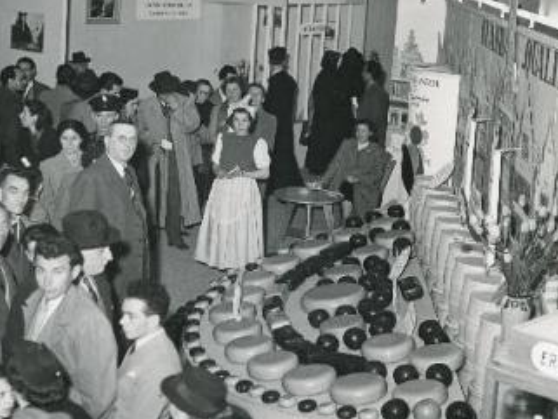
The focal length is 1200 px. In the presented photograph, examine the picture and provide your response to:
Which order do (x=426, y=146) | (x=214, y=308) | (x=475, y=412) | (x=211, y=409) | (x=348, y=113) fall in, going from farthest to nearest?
1. (x=348, y=113)
2. (x=426, y=146)
3. (x=214, y=308)
4. (x=475, y=412)
5. (x=211, y=409)

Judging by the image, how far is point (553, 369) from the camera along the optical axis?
13.4 feet

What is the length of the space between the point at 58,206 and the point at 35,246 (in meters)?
2.76

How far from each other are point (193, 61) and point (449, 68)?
5.76 m

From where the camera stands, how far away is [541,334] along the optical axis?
416 cm

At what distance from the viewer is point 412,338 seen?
7.71 m

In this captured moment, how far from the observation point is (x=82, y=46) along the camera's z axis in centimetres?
1538

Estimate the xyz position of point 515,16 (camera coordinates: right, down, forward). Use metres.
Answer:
(1.60, -1.31, 8.15)

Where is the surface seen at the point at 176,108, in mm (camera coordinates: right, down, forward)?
(-1045, -1027, 12170)

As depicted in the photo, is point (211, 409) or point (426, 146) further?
point (426, 146)

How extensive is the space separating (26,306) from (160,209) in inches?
252

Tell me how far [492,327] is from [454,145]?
4403 millimetres

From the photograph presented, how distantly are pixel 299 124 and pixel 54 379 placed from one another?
12.4 metres

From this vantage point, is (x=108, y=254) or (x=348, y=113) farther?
(x=348, y=113)

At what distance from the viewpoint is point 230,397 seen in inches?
290

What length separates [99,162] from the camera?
7.93 metres

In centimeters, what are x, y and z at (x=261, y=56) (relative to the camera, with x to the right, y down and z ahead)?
(-24, -209, 1634)

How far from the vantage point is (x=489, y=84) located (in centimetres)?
955

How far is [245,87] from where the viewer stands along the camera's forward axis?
1264cm

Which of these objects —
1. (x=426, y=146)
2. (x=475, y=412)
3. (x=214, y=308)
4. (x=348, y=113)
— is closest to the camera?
(x=475, y=412)

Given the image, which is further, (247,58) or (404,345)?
(247,58)

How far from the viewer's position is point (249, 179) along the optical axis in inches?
413

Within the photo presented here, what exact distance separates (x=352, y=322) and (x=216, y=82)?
9.07 metres
